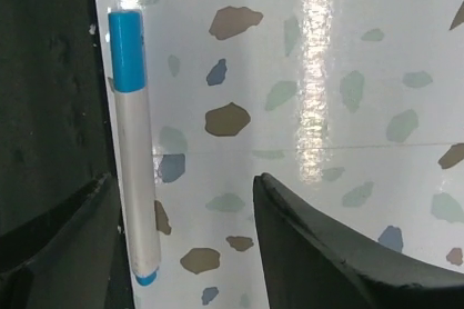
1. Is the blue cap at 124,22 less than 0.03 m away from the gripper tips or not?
no
